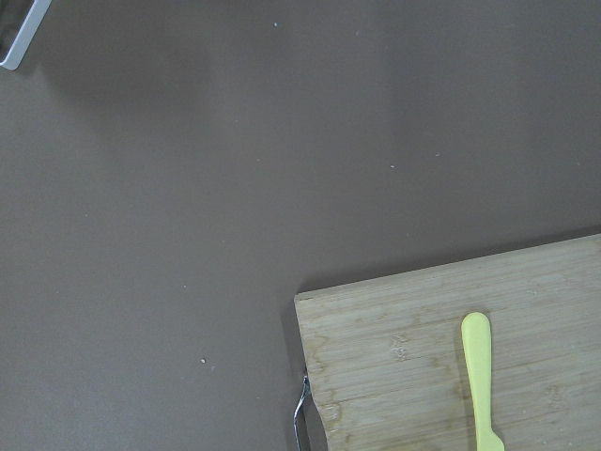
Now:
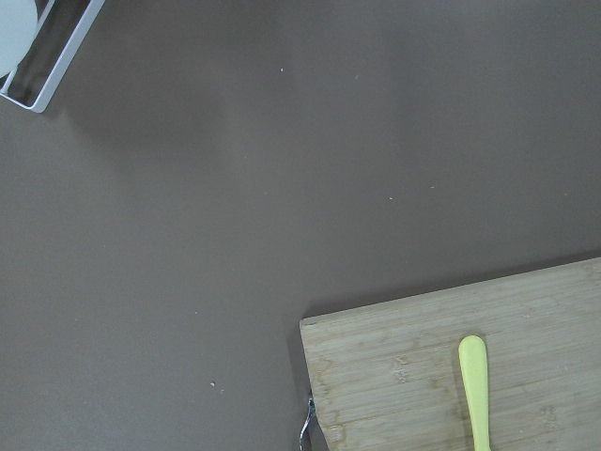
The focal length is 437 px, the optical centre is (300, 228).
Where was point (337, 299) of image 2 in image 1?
[334, 273]
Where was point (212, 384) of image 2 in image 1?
[203, 361]
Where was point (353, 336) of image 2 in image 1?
[351, 312]
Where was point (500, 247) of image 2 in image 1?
[507, 219]
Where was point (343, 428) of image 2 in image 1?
[339, 407]
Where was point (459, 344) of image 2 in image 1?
[462, 321]
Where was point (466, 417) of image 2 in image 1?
[467, 397]
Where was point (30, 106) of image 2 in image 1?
[1, 62]
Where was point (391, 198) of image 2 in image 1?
[393, 166]
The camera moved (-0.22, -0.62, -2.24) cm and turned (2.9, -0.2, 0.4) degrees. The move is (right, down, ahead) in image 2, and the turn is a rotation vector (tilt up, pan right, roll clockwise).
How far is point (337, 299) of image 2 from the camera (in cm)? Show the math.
In image 1: (334, 273)
Lens distortion: small
With the camera's turn undone = (334, 273) rotated by (-2.9, 0.2, -0.4) degrees = (336, 295)
Disparity in y = 295 − 299 = -4 px, too small to triangulate
Depth by eye ≈ 36.0 cm
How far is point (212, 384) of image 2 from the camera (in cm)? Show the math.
In image 1: (203, 361)
Lens distortion: small
With the camera's turn undone = (203, 361) rotated by (-2.9, 0.2, -0.4) degrees = (204, 386)
Disparity in x = 204 − 212 = -8 px, too small to triangulate
Depth by eye ≈ 35.8 cm
